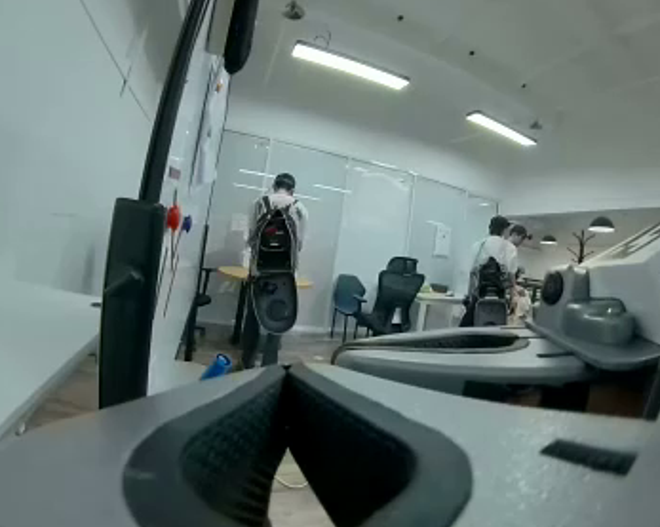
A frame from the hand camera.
<question>Depth reading at the spot at column 444, row 8? [centimetres] Leave out the unit.</question>
<answer>247</answer>
<question>Which is the more faraway one, the spot at column 531, row 196 or the spot at column 88, row 137?</question>
<answer>spot at column 531, row 196</answer>
<question>which of the spot at column 172, row 143 and the spot at column 541, row 179 does the camera see from farther away</question>
<answer>spot at column 541, row 179</answer>
<question>Which of the spot at column 335, row 421 and the spot at column 489, row 160 is at the front, depth-wise?</question>
<answer>spot at column 335, row 421</answer>
<question>How long would a straight line from the spot at column 172, row 143 to the spot at column 335, row 421 be? [centimetres] Leave out the unit.</question>
<answer>24</answer>
<question>How far is it from the spot at column 489, row 160 over to the spot at column 541, row 179? [centimetres] Leave out the unit.</question>
<answer>95</answer>
<question>How distant is the spot at column 444, row 8 from the spot at column 88, row 137? [centimetres] Leave out the unit.</question>
<answer>377</answer>
